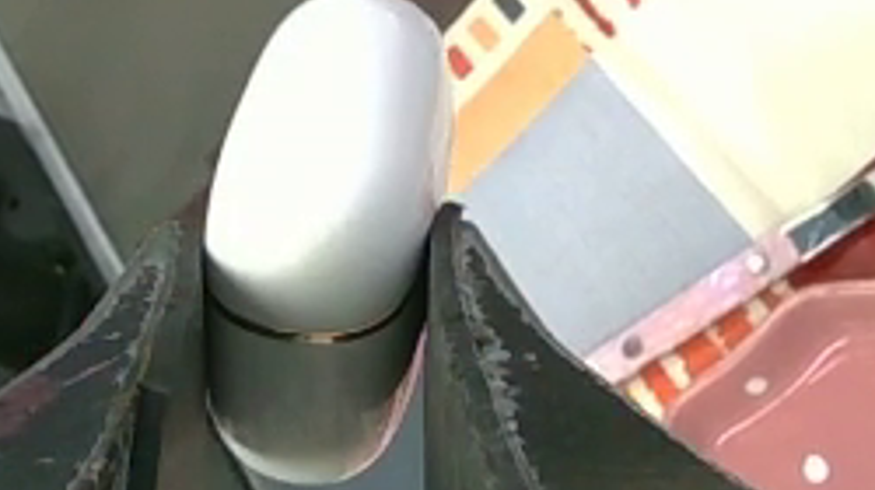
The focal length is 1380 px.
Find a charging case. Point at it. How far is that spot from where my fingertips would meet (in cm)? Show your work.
Where the fingertips would meet: pixel (325, 250), depth ≈ 14.9 cm
Charging case: pixel (327, 131), depth ≈ 13.4 cm
Forward = object depth − fingertip depth = 13.4 − 14.9 = -1.5 cm
Right of the fingertips ≈ 0.1 cm
Down from the fingertips ≈ -1.4 cm
Straight-line distance = √(forward² + right² + down²) = √((-1.5)² + 0.1² + (-1.4)²) = 2.1 cm
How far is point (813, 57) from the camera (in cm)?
41.8
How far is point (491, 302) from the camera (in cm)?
11.8
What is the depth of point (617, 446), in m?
0.087
